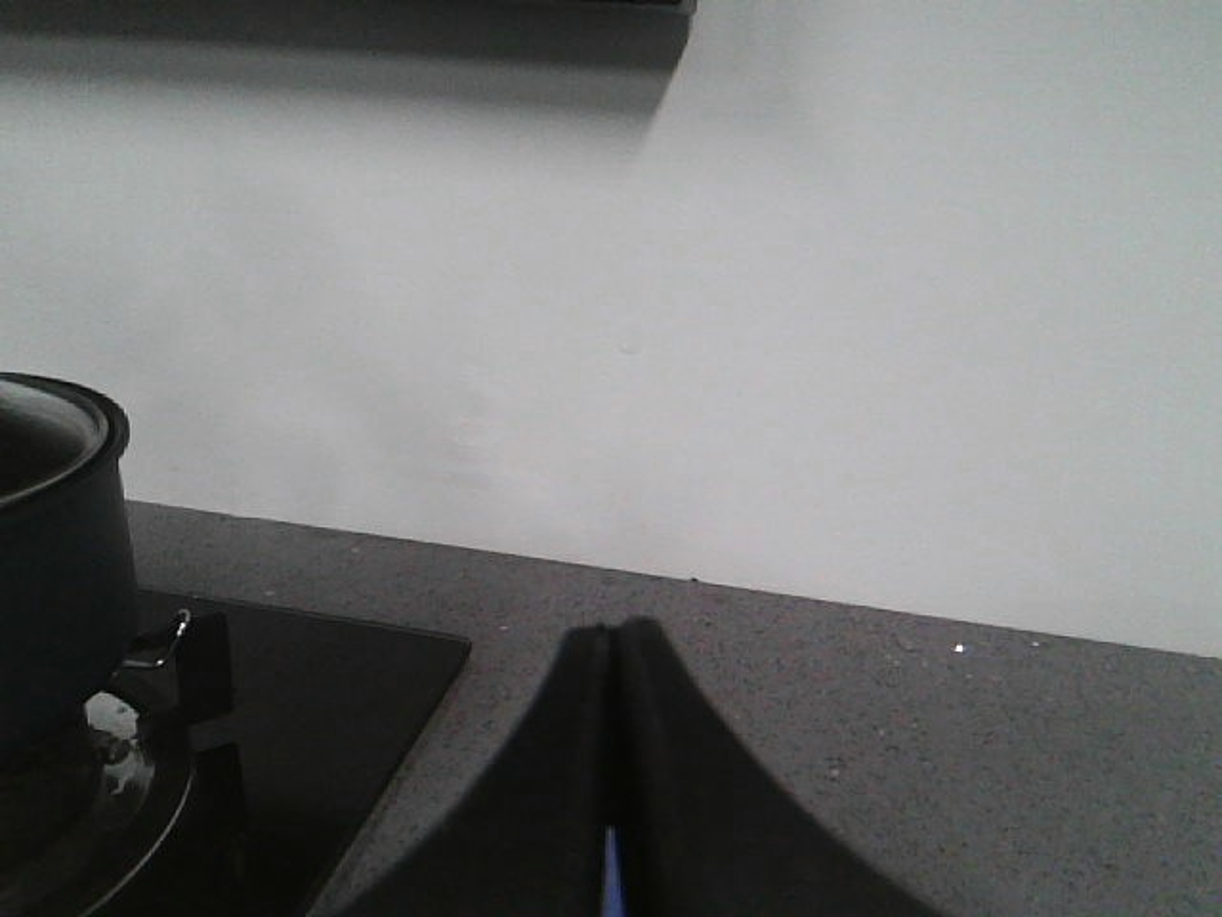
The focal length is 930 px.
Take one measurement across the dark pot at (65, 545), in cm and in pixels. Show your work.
Physical size: about 12.8 cm
Edges: (68, 384), (68, 721)
Apparent size = 721 - 384 = 337 px
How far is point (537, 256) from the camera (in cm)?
50.6
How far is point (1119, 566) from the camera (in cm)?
51.8
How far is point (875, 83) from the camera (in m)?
0.45
